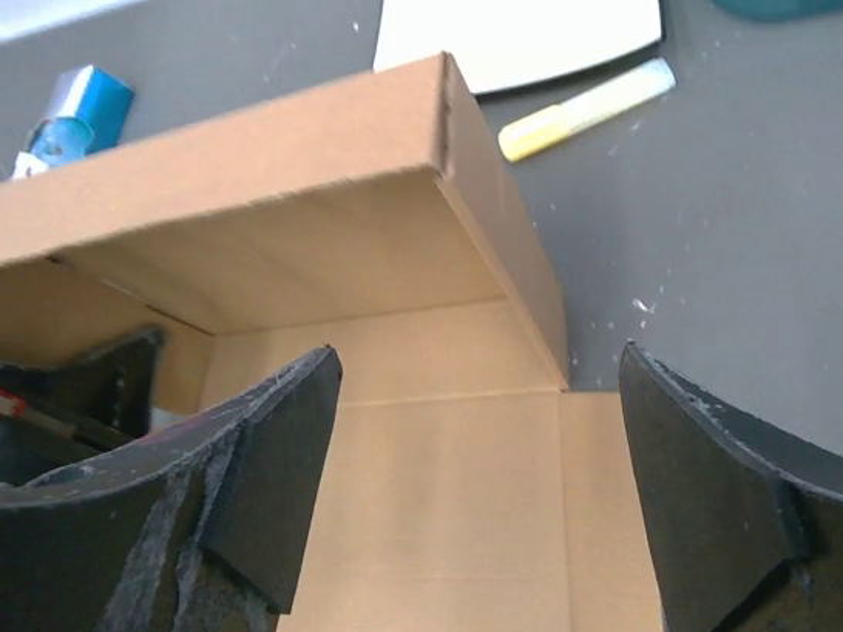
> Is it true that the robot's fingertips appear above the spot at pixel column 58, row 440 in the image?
Yes.
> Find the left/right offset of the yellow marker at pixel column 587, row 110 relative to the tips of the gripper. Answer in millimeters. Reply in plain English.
Measured sideways from the fingers, the position of the yellow marker at pixel column 587, row 110 is 65 mm right.
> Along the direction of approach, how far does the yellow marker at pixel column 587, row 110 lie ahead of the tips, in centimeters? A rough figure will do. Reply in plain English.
Only counting the approach direction, the yellow marker at pixel column 587, row 110 is forward of the fingertip plane by 25 cm.
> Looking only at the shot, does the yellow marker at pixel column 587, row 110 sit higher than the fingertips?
Yes.
